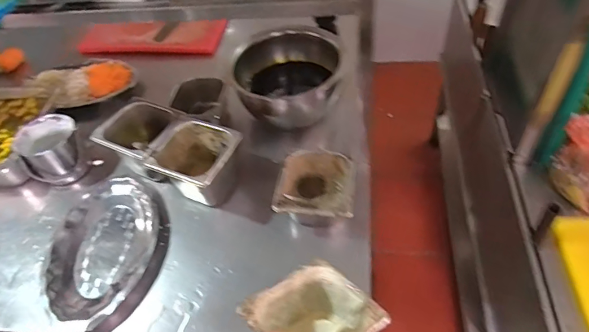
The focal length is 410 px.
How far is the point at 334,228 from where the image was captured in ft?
3.121

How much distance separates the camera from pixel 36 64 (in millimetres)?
1551

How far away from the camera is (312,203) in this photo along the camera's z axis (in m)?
0.925

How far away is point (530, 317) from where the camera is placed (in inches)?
31.64

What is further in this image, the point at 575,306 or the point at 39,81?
the point at 39,81

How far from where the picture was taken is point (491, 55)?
3.836 feet

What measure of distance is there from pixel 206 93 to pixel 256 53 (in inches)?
7.59

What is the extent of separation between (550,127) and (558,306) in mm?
361

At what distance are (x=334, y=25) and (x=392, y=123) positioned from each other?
3.569 feet

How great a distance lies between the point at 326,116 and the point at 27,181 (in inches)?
32.05

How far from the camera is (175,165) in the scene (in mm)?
993

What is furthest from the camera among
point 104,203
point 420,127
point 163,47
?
point 420,127

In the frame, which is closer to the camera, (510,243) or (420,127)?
(510,243)

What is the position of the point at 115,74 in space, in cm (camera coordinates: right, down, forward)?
(-58.7, -29.9, 135.2)

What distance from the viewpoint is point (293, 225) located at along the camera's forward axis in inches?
38.75

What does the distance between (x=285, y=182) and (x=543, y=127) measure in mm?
568

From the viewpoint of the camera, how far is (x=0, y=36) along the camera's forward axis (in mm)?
1479

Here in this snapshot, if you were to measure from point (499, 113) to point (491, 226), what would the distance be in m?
0.297

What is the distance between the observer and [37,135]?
1.058 m

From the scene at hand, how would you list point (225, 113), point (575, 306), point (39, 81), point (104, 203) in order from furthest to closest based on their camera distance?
point (39, 81) > point (225, 113) > point (104, 203) > point (575, 306)

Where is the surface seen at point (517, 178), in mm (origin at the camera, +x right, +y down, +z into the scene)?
(508, 29, 941)

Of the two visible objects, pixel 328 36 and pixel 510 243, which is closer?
pixel 510 243

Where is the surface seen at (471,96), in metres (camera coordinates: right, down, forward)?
(0.545, -0.215, 1.270)
